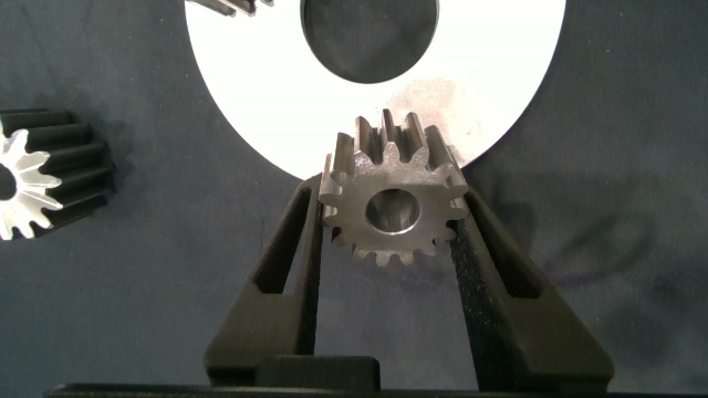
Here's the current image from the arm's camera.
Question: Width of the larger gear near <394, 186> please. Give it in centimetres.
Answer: 4 centimetres or so.

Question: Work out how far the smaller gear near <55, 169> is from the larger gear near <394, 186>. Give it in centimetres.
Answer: They're about 14 centimetres apart.

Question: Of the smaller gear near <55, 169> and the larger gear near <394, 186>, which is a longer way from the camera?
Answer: The smaller gear, I'd say.

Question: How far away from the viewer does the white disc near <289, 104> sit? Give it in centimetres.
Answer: Close to 14 centimetres.

